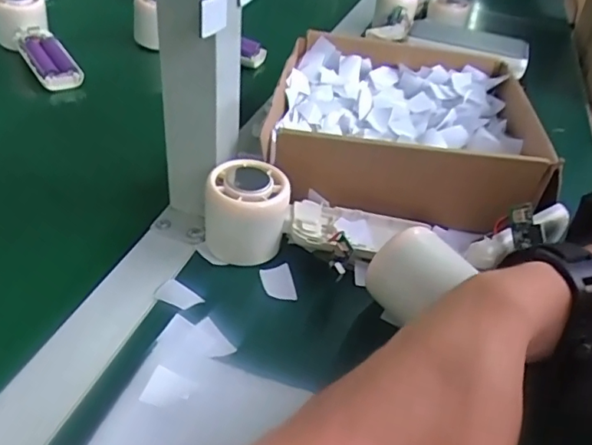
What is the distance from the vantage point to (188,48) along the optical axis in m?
0.331

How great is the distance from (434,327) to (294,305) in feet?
0.510

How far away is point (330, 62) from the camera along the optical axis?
533 mm

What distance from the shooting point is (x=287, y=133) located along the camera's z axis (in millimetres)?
379

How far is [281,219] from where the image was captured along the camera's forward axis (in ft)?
1.211

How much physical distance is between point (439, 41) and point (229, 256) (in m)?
0.402

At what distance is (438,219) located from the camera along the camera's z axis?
1.466 ft

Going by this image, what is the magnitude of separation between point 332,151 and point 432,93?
166mm

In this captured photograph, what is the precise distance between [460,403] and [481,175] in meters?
0.245

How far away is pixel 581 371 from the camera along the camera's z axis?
0.743 ft

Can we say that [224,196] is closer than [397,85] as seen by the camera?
Yes

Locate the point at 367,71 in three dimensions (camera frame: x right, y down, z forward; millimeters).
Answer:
(70, -146, 528)

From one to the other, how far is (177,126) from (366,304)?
17.8 centimetres

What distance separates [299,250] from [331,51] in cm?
23.6

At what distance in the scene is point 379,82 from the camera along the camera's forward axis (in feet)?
1.747

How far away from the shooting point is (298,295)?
359 mm

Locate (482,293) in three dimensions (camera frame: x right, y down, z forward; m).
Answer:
(0.074, 0.028, 0.216)

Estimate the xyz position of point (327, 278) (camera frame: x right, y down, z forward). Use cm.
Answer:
(2.2, 3.8, 37.1)

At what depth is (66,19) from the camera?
0.789m

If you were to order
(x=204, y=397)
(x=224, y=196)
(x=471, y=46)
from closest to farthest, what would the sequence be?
(x=204, y=397) < (x=224, y=196) < (x=471, y=46)

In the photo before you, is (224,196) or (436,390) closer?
(436,390)

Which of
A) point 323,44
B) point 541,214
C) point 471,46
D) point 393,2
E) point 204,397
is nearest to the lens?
point 204,397
